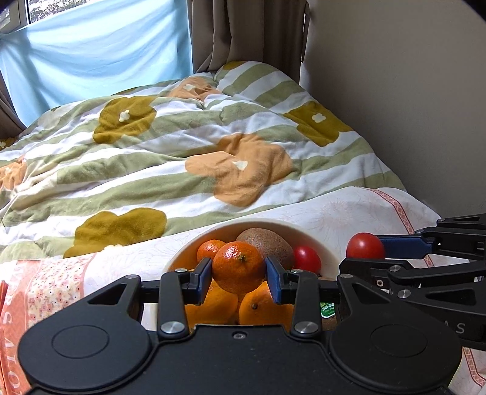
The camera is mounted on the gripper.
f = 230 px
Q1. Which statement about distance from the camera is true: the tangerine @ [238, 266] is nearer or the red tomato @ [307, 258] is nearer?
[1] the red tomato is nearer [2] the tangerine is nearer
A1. [2]

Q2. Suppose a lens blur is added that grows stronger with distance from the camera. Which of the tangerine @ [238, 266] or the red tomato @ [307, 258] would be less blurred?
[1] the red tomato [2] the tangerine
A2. [2]

